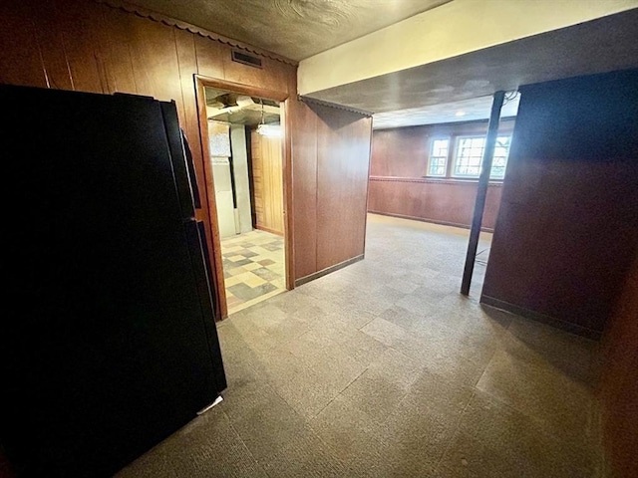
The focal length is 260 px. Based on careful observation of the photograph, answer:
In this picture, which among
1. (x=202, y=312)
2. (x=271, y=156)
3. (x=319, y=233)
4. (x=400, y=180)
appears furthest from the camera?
(x=400, y=180)

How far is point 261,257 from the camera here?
4.37 metres

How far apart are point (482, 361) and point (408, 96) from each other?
99.0 inches

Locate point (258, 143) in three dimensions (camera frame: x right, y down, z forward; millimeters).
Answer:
(-1257, -1984, 5367)

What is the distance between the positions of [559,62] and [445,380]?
231cm

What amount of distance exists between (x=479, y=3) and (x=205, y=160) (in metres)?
2.10

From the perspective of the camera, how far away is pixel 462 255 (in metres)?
4.44

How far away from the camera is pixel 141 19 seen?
5.61 ft

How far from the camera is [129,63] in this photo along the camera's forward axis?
171 centimetres

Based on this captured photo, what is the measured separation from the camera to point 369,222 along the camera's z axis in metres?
6.81

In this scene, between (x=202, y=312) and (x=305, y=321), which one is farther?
(x=305, y=321)

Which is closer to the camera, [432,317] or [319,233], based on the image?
[432,317]

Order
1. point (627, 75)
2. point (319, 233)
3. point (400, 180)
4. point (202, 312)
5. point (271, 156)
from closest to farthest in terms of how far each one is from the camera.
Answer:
1. point (202, 312)
2. point (627, 75)
3. point (319, 233)
4. point (271, 156)
5. point (400, 180)

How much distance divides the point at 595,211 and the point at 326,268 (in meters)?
2.74

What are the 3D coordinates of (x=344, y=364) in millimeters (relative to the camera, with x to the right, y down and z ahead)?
(197, 976, 1993)

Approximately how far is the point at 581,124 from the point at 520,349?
1.95 metres

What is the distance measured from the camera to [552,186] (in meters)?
2.34

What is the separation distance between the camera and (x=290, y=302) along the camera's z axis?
2.90 m

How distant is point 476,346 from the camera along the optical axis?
221cm

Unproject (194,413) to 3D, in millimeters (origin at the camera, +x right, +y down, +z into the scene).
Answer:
(-757, 1067, 1570)

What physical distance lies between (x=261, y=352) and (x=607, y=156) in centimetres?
323

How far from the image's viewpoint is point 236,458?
53.2 inches

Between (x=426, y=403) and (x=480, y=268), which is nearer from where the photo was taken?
(x=426, y=403)
